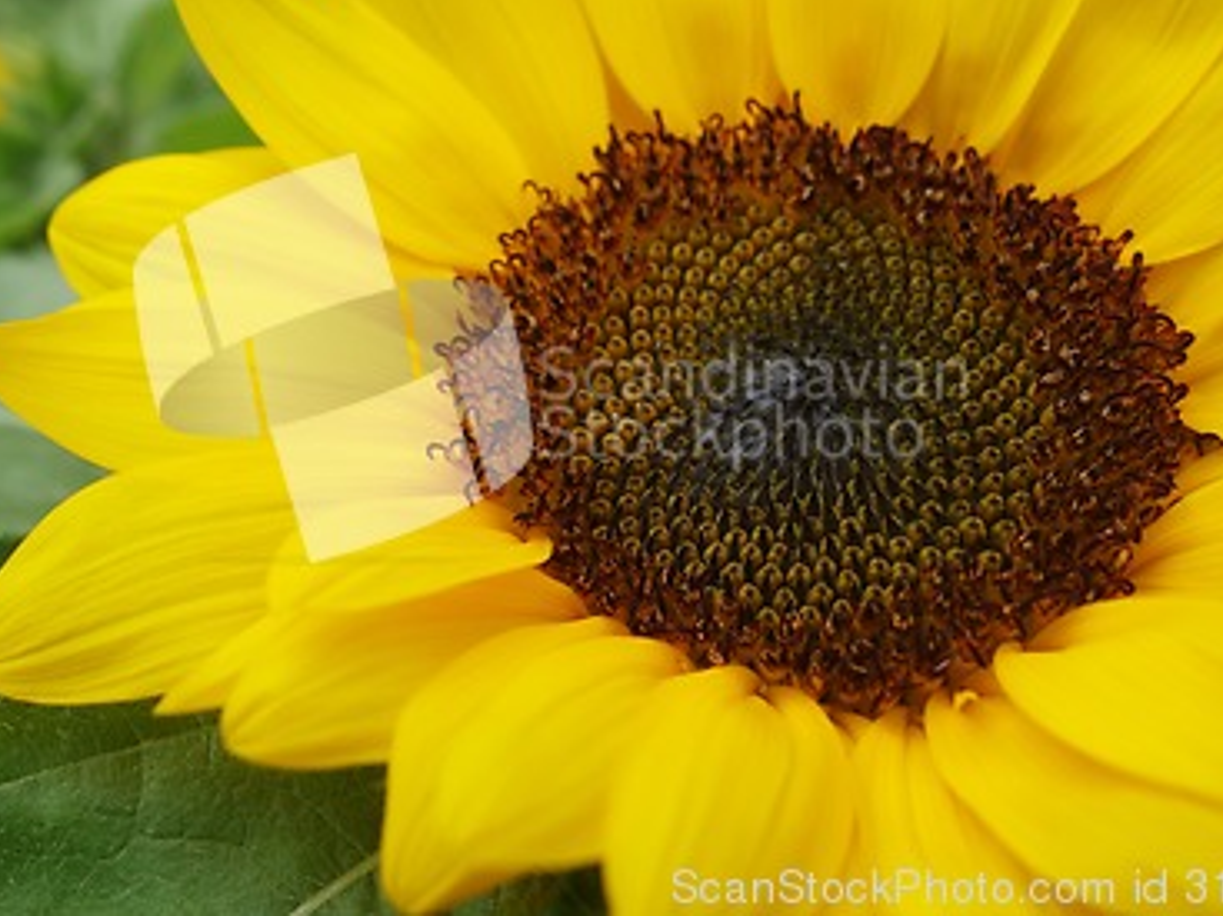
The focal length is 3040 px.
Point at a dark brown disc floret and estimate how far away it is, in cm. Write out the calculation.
Location: (838, 404)
Endpoints: (484, 278), (1171, 484)
Span in pixels = √((1171 - 484)² + (484 - 278)²) = 717 px
Actual span ≈ 7.9 cm
Depth = focal length · actual span / span in pixels = 3040 · 7.9 / 717 = 33.5 cm
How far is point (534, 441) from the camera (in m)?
0.332
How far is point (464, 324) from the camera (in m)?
0.338
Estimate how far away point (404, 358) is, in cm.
33.3
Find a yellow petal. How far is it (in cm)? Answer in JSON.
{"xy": [1094, 814], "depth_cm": 27.9}
